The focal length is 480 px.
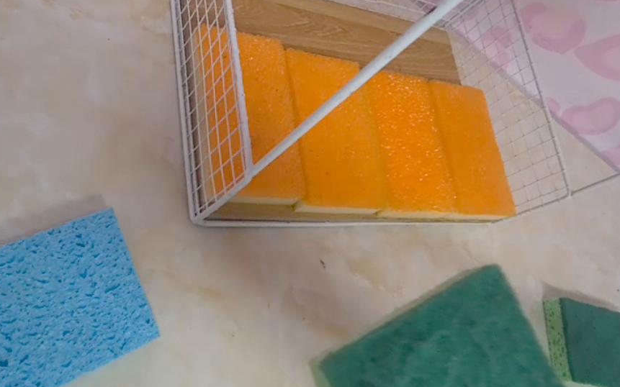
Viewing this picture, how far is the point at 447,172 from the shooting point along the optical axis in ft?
1.389

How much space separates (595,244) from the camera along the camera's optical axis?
22.93 inches

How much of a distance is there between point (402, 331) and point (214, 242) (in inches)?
6.97

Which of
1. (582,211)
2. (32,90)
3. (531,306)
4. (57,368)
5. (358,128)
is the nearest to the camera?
(57,368)

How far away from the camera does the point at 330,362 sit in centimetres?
16.2

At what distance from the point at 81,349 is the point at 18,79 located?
0.525ft

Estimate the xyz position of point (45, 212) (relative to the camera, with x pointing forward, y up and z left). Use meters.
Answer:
(0.262, -0.010, 0.155)

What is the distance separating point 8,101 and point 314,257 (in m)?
0.227

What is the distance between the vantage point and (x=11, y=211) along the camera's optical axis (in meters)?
0.252

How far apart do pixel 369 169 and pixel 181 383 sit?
0.195 m

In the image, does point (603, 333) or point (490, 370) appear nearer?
point (490, 370)

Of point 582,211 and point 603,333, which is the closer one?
point 603,333

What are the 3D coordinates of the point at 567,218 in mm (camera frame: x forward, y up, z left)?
(568, -26, -270)

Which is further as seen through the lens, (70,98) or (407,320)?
(70,98)

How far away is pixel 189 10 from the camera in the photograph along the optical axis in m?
0.352

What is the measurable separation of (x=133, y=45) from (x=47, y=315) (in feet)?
0.607

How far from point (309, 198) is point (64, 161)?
0.161m

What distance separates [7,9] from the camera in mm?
285

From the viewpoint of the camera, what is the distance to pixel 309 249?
0.361m

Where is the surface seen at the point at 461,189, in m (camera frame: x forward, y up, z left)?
(0.426, 0.003, -0.122)

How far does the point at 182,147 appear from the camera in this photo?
327 millimetres

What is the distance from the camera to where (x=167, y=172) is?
31.4 cm

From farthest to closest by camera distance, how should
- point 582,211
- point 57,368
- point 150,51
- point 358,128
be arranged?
point 582,211 → point 358,128 → point 150,51 → point 57,368
